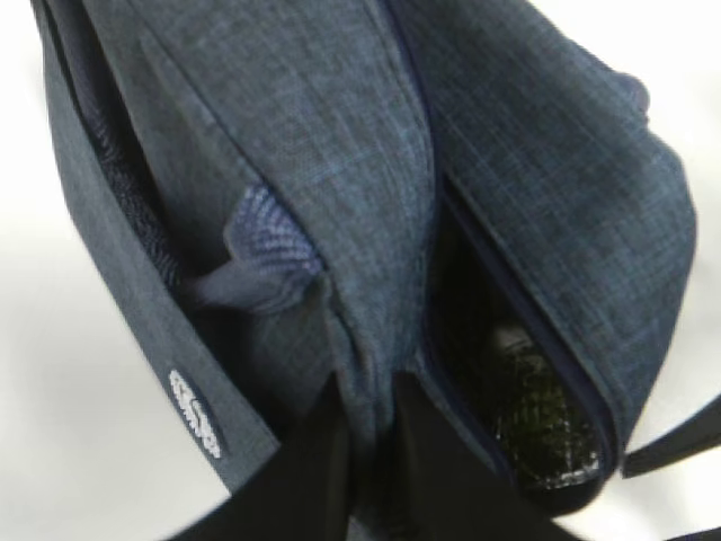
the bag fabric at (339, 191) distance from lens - 10.2 centimeters
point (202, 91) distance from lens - 10.5 centimeters
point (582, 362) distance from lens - 10.8 centimeters
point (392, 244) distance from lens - 10.4 centimeters
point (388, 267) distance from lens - 10.3 centimeters
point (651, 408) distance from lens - 27.9 centimeters
